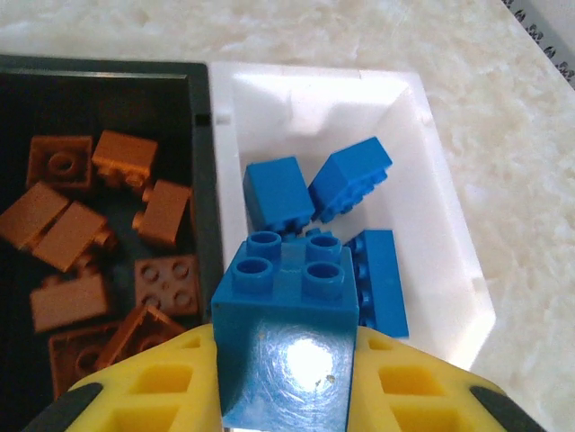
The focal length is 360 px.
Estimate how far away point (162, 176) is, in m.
0.23
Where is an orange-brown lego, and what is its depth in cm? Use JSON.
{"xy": [58, 162], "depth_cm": 20.0}
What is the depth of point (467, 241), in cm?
17.3
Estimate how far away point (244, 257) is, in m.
0.09
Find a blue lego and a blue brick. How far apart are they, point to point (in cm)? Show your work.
Blue lego: at (286, 310), depth ≈ 7.3 cm
Blue brick: at (278, 202), depth ≈ 20.6 cm
Gap in the image plane ≈ 2.9 cm
Depth gap = 20.6 - 7.3 = 13.3 cm
Distance = √(gap in the image plane² + depth gap²) = √(2.9² + 13.3²) = 13.6 cm
